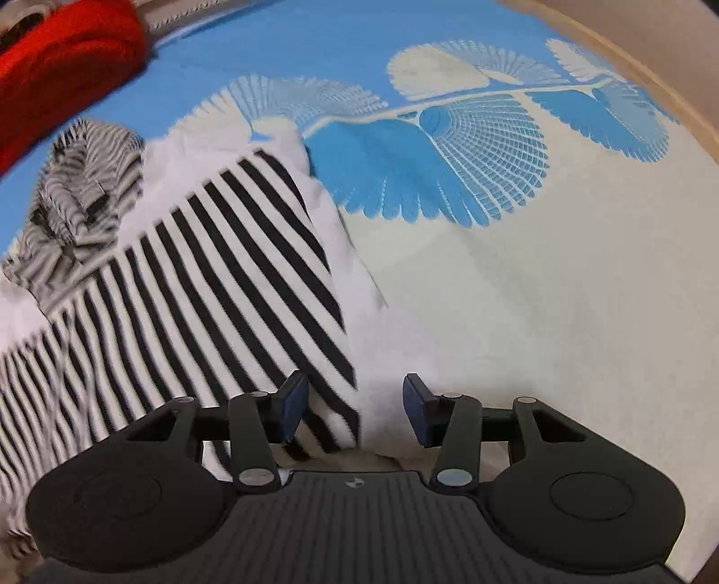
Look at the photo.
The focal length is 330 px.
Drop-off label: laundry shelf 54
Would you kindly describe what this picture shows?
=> A black two-fingered gripper is held over striped black-and-white fabric on a patterned blue and cream surface, with something red in the top left corner.
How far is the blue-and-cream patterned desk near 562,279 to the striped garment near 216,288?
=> roughly 22.3 centimetres
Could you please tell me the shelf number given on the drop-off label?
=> Shelf 54
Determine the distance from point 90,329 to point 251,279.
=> roughly 12.4 centimetres
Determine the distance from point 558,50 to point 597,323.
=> roughly 51.7 centimetres
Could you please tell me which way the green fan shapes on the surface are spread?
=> The fan shapes are blue and white rather than green, and they spread in various directions.
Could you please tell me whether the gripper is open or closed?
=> It is open.
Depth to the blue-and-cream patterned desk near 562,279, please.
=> roughly 19.9 centimetres
